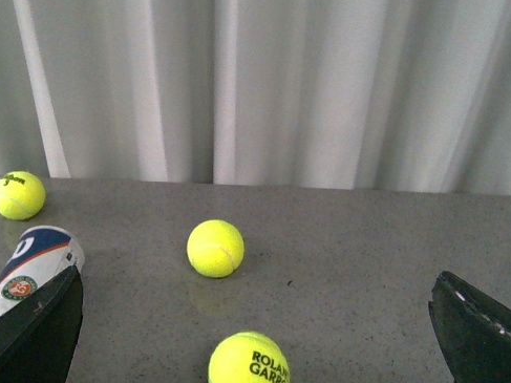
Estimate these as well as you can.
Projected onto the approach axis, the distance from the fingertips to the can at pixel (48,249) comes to 0.27 meters.
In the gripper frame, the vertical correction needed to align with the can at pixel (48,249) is 0.21 meters down.
